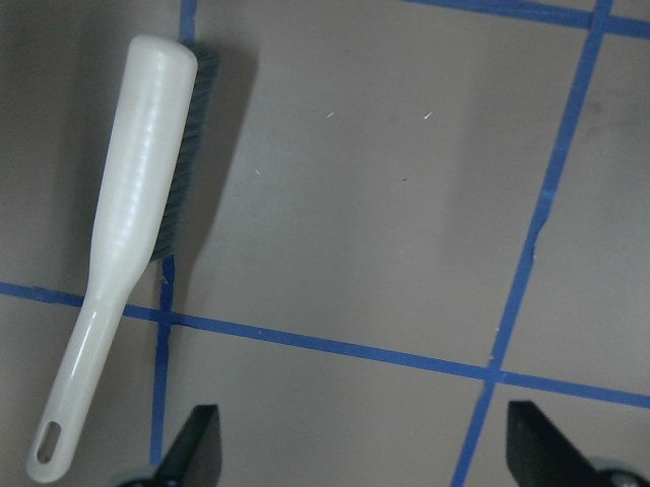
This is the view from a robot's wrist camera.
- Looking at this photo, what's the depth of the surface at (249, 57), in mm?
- 297 mm
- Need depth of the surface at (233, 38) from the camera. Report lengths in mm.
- 295 mm
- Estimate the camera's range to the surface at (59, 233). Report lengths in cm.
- 33.9 cm
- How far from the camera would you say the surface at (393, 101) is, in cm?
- 29.9 cm
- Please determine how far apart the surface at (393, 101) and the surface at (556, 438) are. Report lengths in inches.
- 9.0 in
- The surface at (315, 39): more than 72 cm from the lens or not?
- no
